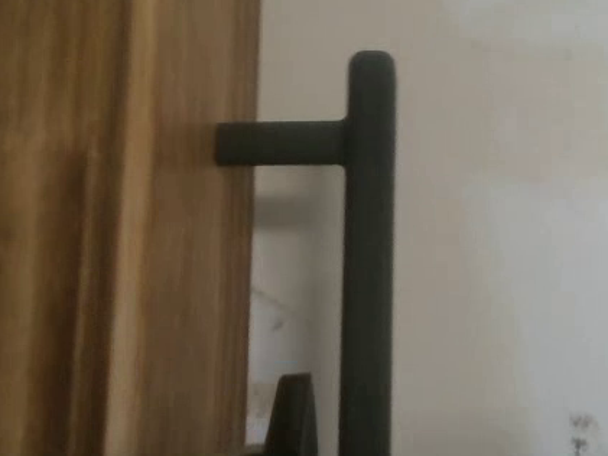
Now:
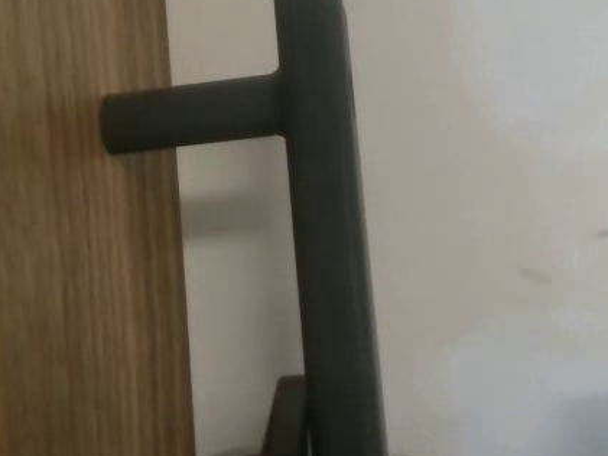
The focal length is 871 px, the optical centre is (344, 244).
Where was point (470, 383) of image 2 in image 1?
out of view
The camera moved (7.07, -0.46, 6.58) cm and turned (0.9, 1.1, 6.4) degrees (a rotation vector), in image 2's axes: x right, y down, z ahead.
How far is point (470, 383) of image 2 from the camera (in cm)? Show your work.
In image 1: out of view, so can't triangulate
Depth ≈ 24.1 cm
